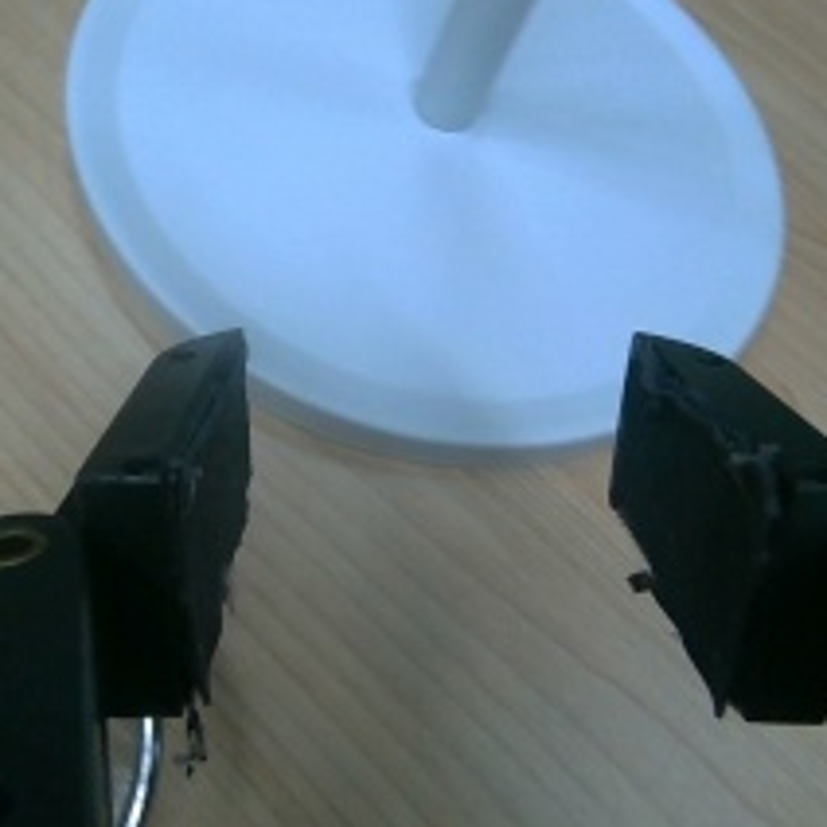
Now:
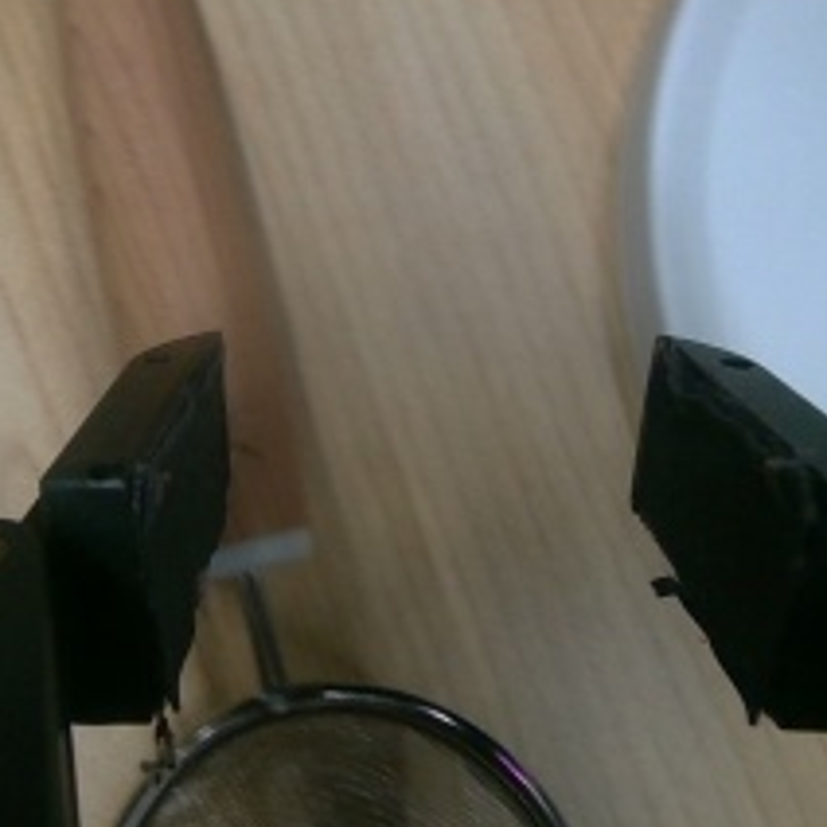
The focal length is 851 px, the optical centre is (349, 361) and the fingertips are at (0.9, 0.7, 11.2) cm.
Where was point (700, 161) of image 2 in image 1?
[117, 152]
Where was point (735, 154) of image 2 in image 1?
[143, 138]
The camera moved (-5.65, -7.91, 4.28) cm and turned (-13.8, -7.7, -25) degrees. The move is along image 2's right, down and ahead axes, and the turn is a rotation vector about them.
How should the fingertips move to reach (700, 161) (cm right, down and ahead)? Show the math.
Match in image 1: (117, 152)
Lens distortion: small
Corrected for the turn = (117, 152) rotated by (13.8, 7.7, 25) degrees = (380, -134)
Parallax in x = 380 - 700 = -320 px
Pixels from centre = 380 - 349 = 31 px
Depth = (focal length * move right - pixels from centre * move ahead) / parallax = (851 * (-5.65) - 31 * 4.28) / (-320) = (-4808.15 - 132.68) / (-320) = -4940.83 / (-320) = 15.4 cm
Right of the camera = (x - centre x) * depth / focal length = (700 - 349) * 15.4 / 851 = 6.4 cm
Down from the camera = (y - centre y) * depth / focal length = (161 - 361) * 15.4 / 851 = -3.6 cm
From the fingertips = (right, down, depth) - fingertips = (6.4, -3.6, 15.4) - (0.9, 0.7, 11.2) = (5.5, -4.3, 4.2) cm
Between the fingers? no
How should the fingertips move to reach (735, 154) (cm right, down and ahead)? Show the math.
Match in image 1: (143, 138)
Lens distortion: small
Corrected for the turn = (143, 138) rotated by (13.8, 7.7, 25) degrees = (412, -139)
Parallax in x = 412 - 735 = -323 px
Pixels from centre = 412 - 349 = 63 px
Depth = (focal length * move right - pixels from centre * move ahead) / parallax = (851 * (-5.65) - 63 * 4.28) / (-323) = (-4808.15 - 269.64) / (-323) = -5077.79 / (-323) = 15.7 cm
Right of the camera = (x - centre x) * depth / focal length = (735 - 349) * 15.7 / 851 = 7.1 cm
Down from the camera = (y - centre y) * depth / focal length = (154 - 361) * 15.7 / 851 = -3.8 cm
From the fingertips = (right, down, depth) - fingertips = (7.1, -3.8, 15.7) - (0.9, 0.7, 11.2) = (6.2, -4.5, 4.5) cm
Between the fingers? no
